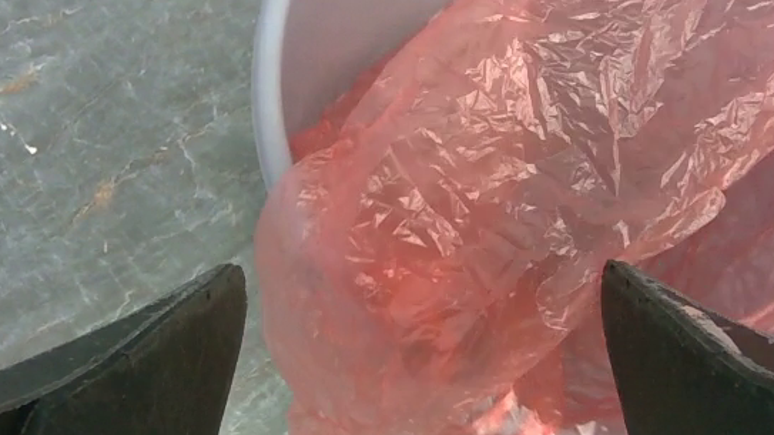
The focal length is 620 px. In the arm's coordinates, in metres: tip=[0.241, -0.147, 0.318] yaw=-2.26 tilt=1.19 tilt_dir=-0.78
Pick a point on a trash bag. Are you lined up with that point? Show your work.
Trash bag: pixel (626, 79)
Going straight down, the gripper lands at: (407, 286)
Offset right in the image ≈ 0.050 m
Offset up in the image ≈ 0.051 m
Image right, in the arm's axes = (cos(yaw), sin(yaw)) = (cos(-2.26), sin(-2.26)) = (-0.636, -0.772)
Image up, in the arm's axes = (-sin(yaw), cos(yaw)) = (0.772, -0.636)
Move = offset right × image right + offset up × image up = 0.050 × (-0.636, -0.772) + 0.051 × (0.772, -0.636) = (0.008, -0.071) m
New position = tip + move = (0.241, -0.147) + (0.008, -0.071) = (0.249, -0.218) m
Length of the move = √(0.008² + (-0.071)²) = 0.071 m
Lined up (within 0.02 m)? 0.071 ≥ 0.02, so no
